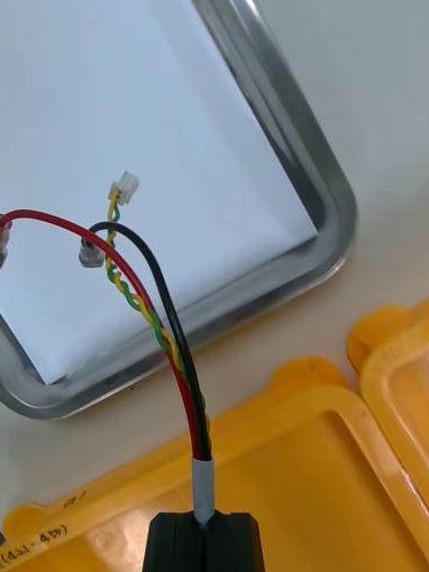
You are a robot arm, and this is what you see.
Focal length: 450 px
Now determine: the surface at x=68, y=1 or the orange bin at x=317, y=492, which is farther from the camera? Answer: the orange bin at x=317, y=492
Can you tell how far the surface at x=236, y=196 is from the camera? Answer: approx. 0.282 m
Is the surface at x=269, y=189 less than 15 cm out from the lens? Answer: no
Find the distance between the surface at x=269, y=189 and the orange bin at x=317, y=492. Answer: approx. 0.218 m
